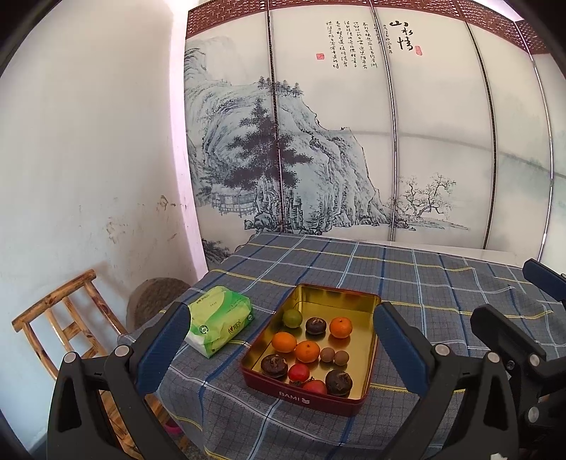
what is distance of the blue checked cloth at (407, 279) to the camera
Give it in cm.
Somewhere near 50.8cm.
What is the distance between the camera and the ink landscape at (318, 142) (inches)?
Depth: 32.4in.
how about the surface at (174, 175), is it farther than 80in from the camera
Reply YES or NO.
NO
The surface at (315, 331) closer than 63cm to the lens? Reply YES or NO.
YES
